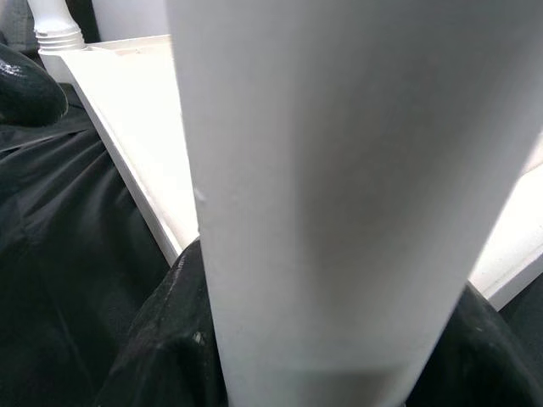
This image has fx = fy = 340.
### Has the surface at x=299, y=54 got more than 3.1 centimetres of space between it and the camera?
yep

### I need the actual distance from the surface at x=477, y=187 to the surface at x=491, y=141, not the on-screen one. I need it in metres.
0.008 metres

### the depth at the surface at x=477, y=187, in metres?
0.053 metres

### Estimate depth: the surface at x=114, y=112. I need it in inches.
10.0 inches

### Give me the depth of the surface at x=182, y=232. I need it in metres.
0.155 metres

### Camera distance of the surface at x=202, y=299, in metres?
0.061 metres

